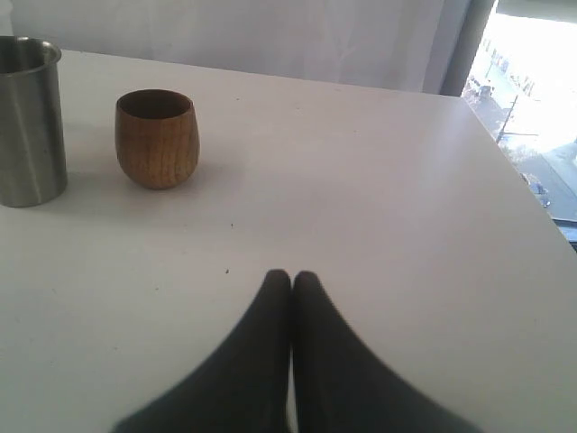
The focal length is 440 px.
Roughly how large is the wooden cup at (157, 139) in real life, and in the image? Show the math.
Physical span ≈ 10.5 cm
Edges: (157, 89), (157, 188)
Span in pixels = 188 - 89 = 99 px
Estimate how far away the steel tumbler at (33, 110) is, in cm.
38.4
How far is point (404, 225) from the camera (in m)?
0.450
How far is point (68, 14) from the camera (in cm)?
72.2
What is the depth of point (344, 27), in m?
0.751
